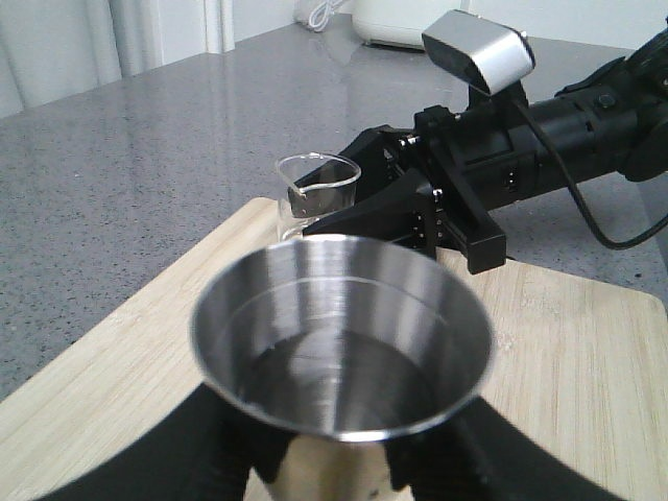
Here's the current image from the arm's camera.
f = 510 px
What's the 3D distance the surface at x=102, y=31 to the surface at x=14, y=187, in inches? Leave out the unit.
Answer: 12.5
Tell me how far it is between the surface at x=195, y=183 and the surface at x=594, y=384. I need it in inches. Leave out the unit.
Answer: 13.2
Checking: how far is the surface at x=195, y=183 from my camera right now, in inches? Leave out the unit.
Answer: 17.6
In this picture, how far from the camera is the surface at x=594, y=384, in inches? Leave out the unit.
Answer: 9.8
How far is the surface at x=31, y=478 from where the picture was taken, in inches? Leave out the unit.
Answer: 7.5
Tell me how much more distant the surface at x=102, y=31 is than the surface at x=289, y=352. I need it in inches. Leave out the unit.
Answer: 20.4
